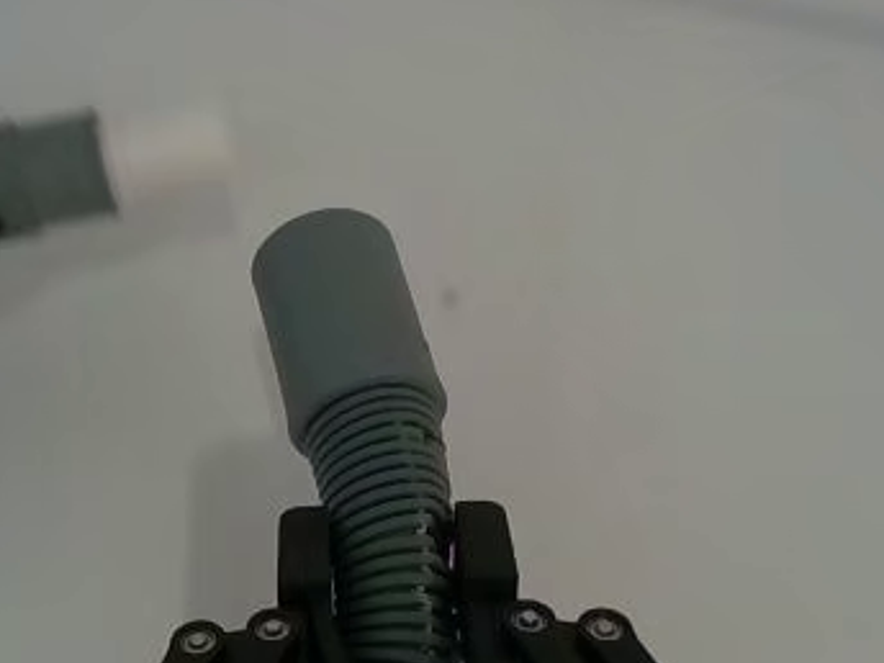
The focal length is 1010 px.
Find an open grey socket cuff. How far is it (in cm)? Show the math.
Pixel: (343, 309)
Edges: (269, 345), (415, 303)
Apparent size = sqrt((415 - 269)**2 + (345 - 303)**2) = 152 px
True size ~ 2.8 cm
Distance from the camera = focal length * true size / apparent size = 1010 * 2.8 / 152 = 18.6 cm
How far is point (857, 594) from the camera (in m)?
0.206
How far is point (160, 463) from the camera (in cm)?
22.2
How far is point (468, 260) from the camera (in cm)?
24.9
